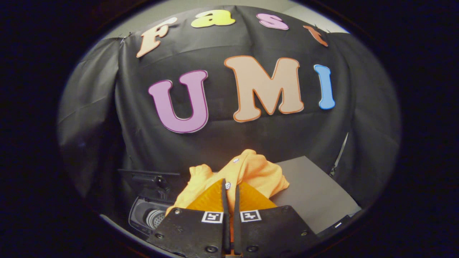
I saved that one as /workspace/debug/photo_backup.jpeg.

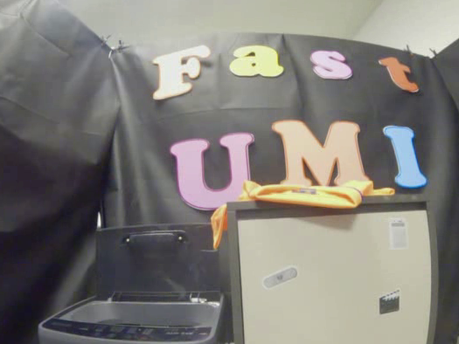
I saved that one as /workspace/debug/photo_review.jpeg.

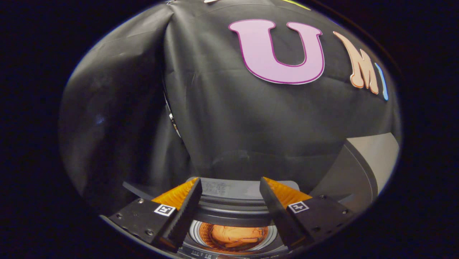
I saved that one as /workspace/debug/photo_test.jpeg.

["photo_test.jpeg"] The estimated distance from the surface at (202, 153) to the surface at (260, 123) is 20.2 centimetres.
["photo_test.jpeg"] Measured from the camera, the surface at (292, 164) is 31.8 centimetres away.
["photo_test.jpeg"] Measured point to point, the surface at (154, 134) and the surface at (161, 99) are 12.0 centimetres apart.
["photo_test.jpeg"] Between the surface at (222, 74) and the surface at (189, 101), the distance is 11.5 centimetres.
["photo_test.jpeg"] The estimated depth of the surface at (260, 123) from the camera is 29.5 centimetres.
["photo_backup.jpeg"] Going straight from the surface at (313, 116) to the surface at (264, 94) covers 28.9 centimetres.
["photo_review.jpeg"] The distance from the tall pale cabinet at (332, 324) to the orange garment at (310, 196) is 23.8 centimetres.
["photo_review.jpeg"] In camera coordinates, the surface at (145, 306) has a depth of 64.1 centimetres.
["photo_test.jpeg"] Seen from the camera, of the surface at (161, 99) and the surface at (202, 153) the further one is the surface at (202, 153).
